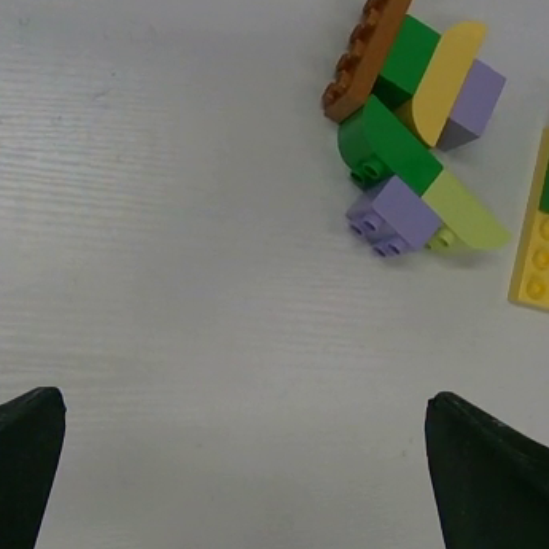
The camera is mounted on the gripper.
width (the green brick at [416, 43]) - 1.8 centimeters
